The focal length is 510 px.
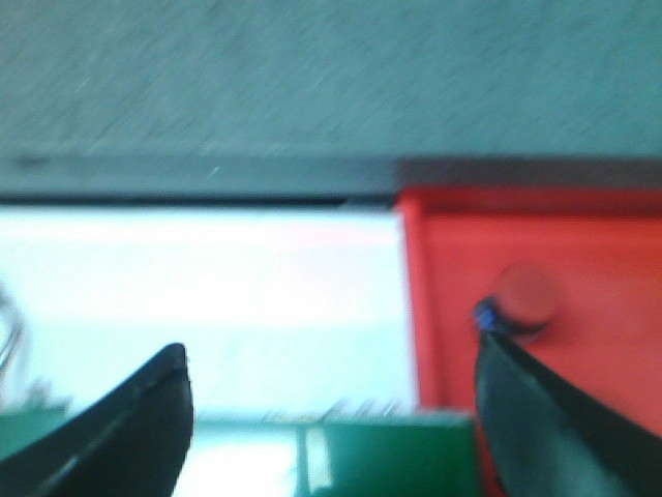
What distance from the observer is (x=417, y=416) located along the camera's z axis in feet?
0.887

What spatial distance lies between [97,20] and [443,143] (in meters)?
0.276

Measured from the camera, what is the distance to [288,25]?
1.264ft

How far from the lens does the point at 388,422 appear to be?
0.269 meters

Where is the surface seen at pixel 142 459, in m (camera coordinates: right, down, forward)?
(-0.031, 0.037, 0.086)

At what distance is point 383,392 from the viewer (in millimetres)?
343

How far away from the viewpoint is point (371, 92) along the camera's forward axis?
351mm

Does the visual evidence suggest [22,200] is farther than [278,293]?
Yes

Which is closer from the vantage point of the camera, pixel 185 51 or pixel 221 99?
pixel 221 99

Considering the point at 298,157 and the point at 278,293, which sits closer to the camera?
the point at 298,157

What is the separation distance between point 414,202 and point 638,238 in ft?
0.577

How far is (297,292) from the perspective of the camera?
1.248ft

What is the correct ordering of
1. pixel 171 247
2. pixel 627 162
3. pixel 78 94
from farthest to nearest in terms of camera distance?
pixel 171 247 > pixel 78 94 > pixel 627 162

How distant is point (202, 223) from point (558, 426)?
36.2 cm

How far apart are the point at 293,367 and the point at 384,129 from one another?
172 millimetres

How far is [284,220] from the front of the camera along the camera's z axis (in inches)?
16.20

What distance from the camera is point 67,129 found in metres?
0.338

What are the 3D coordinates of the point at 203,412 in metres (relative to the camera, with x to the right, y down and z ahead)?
(-0.083, 0.117, 0.340)

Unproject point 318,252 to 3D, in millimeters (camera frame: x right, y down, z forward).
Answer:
(-8, 12, 397)

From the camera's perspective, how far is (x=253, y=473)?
0.853 feet

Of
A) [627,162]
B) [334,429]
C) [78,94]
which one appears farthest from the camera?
[78,94]

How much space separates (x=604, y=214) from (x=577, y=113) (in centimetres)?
10.2

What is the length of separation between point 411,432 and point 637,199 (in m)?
0.249
